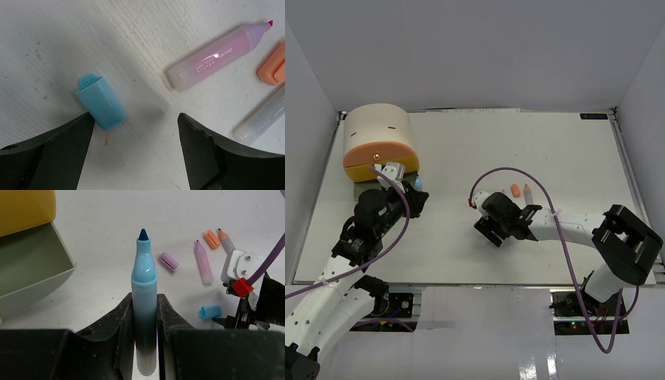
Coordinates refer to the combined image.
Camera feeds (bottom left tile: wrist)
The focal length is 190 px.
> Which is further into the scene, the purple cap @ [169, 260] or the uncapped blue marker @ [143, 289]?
purple cap
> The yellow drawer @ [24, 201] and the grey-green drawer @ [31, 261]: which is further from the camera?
grey-green drawer
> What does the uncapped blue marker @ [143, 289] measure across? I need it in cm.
1.4
